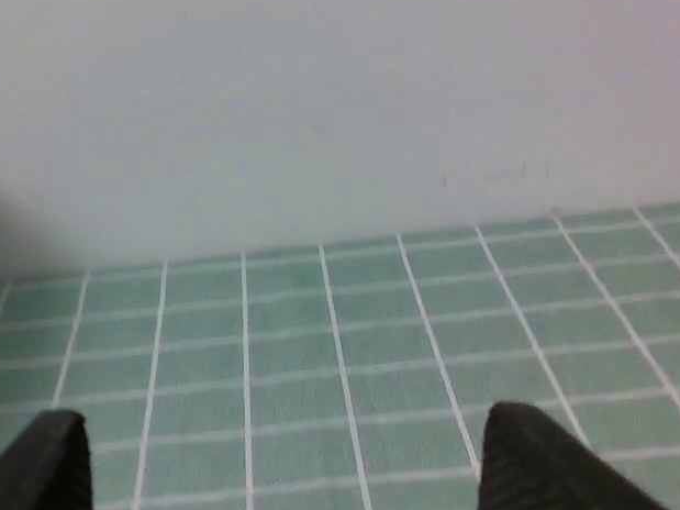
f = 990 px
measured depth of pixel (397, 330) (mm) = 524
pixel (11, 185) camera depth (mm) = 577
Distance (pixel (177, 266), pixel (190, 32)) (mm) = 143
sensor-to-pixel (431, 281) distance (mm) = 564
